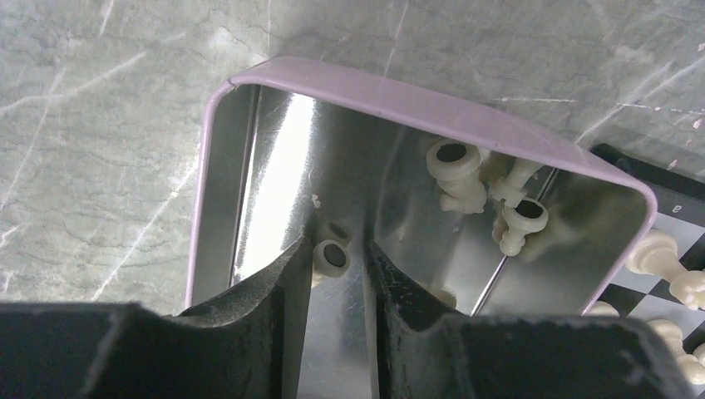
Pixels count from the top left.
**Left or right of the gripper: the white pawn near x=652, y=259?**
right

